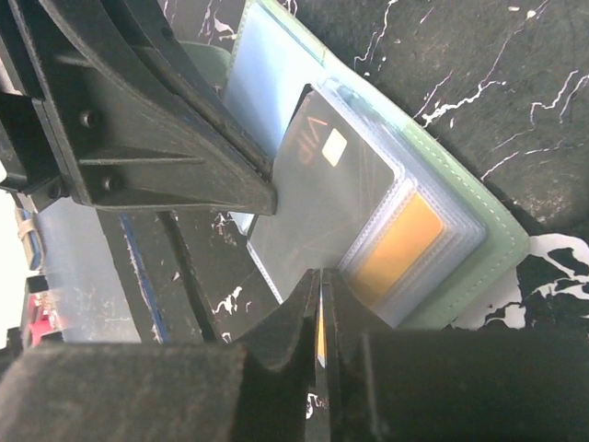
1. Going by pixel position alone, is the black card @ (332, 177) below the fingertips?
no
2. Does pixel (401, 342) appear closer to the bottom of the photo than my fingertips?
yes
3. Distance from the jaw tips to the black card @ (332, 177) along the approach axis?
25 millimeters
